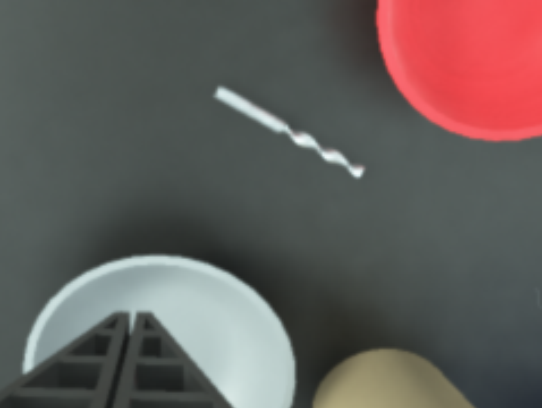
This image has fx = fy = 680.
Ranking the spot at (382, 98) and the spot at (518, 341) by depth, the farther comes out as the spot at (518, 341).
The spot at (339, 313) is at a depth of 10.6 inches.
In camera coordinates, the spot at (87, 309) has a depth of 9.8 inches.
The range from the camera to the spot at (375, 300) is 10.6 inches.
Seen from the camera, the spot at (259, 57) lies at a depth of 9.1 inches.
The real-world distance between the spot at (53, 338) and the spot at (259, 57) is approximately 4.9 inches.
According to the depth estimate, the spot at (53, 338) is 9.5 inches from the camera.
